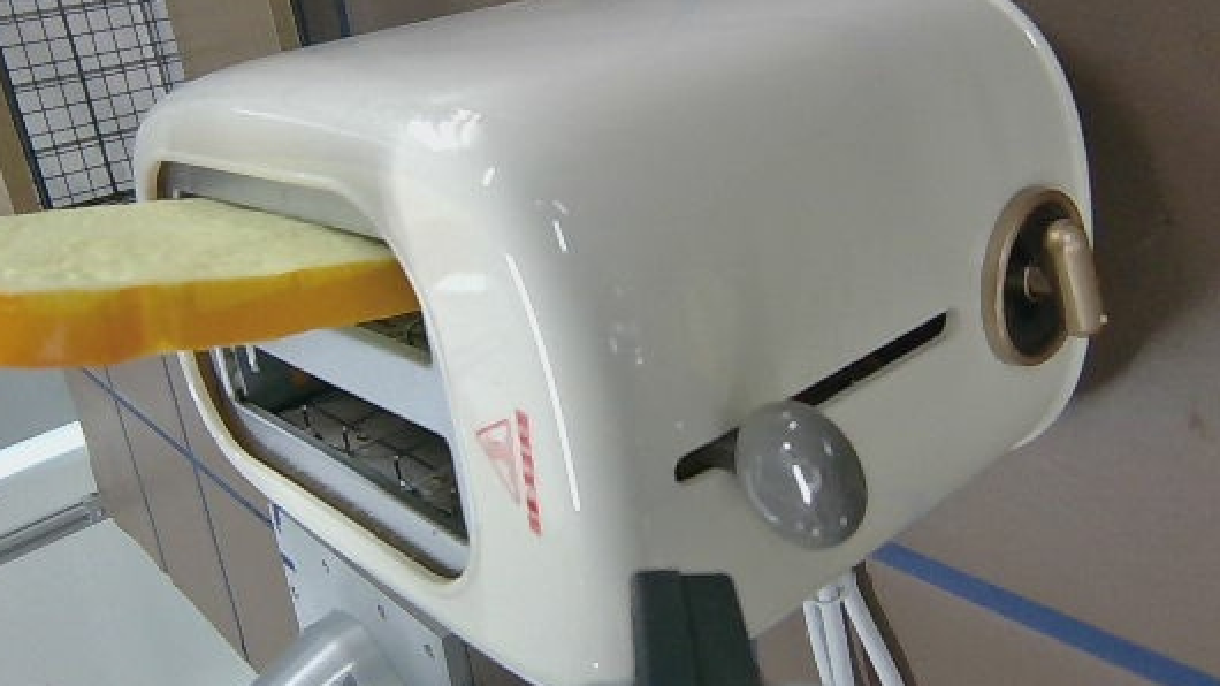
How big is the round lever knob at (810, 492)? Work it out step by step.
Actual span ~ 2.4 cm
Endpoints: (767, 406), (836, 544)
Span in pixels = sqrt((836 - 767)**2 + (544 - 406)**2) = 154 px
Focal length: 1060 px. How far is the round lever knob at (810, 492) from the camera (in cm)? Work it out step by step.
Distance from the camera = focal length * actual span / span in pixels = 1060 * 2.4 / 154 = 16.5 cm
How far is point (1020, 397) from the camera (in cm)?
24.4
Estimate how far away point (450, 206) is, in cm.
18.2
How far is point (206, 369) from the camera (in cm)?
32.7
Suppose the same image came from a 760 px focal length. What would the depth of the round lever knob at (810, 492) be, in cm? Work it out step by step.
Distance from the camera = focal length * actual span / span in pixels = 760 * 2.4 / 154 = 11.8 cm
